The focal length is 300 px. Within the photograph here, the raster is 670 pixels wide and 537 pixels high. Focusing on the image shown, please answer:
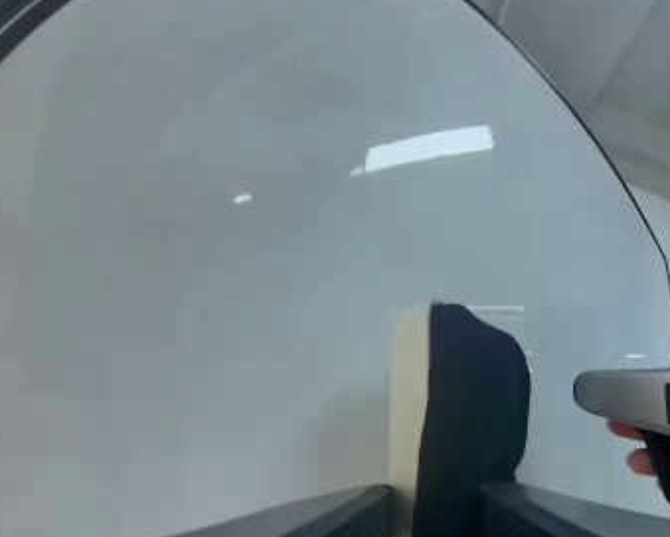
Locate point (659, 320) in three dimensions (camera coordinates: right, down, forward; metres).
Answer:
(0.715, 0.080, 0.404)

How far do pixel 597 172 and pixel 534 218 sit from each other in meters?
0.34

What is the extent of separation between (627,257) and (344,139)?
0.54 m

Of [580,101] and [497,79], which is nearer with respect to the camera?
[497,79]

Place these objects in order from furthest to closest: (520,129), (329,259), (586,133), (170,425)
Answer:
1. (586,133)
2. (520,129)
3. (329,259)
4. (170,425)

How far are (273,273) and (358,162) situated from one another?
8.5cm

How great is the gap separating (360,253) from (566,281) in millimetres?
237

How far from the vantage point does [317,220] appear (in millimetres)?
158

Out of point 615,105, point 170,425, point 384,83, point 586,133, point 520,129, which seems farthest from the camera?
point 615,105

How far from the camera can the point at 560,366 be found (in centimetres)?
20.7

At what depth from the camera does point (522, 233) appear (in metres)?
0.23

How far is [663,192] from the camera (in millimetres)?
1198

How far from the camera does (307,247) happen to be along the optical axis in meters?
0.15

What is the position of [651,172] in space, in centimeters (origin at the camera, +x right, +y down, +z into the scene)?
(209.1, -85.2, 134.3)

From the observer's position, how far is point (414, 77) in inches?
9.08

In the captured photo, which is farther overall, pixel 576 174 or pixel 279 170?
pixel 576 174

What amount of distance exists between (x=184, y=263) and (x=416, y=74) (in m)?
0.23

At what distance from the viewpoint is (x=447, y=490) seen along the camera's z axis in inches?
3.00

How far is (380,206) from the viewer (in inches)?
6.95

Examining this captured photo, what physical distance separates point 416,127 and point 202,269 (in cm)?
17.1

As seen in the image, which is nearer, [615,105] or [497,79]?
[497,79]

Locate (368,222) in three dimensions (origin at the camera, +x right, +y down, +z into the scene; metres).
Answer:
(0.018, -0.026, 0.170)

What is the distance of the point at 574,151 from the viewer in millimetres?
366
